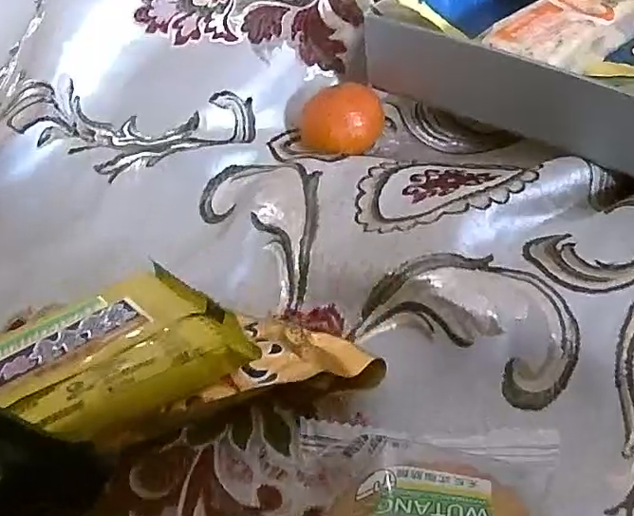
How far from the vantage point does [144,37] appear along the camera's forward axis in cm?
33.2

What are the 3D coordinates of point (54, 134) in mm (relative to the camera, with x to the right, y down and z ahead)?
(-111, -54, 283)

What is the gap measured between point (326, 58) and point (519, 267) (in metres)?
0.174

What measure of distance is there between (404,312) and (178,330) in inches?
3.01

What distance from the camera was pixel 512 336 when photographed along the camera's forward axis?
20.6 centimetres

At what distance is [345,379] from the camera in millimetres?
191

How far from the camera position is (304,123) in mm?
313

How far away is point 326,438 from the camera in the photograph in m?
0.184

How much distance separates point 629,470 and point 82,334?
156mm

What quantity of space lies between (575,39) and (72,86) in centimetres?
21.9

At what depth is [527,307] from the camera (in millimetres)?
208

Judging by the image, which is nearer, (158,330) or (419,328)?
(158,330)

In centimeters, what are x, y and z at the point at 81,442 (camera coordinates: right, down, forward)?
(-5.7, 4.1, 15.7)

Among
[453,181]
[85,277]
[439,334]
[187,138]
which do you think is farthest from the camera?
[187,138]

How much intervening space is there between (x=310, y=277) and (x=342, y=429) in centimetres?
7.1

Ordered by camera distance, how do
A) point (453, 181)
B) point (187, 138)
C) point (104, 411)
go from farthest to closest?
point (187, 138), point (453, 181), point (104, 411)

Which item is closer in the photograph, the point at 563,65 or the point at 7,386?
the point at 7,386

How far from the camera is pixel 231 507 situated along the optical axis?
0.174 metres

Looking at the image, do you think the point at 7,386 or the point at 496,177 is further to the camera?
the point at 496,177

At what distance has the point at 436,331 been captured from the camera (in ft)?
0.707

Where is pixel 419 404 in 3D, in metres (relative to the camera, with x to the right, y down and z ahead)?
(0.030, 0.043, 0.206)

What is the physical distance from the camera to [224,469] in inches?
7.29

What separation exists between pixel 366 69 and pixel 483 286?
16.5 centimetres
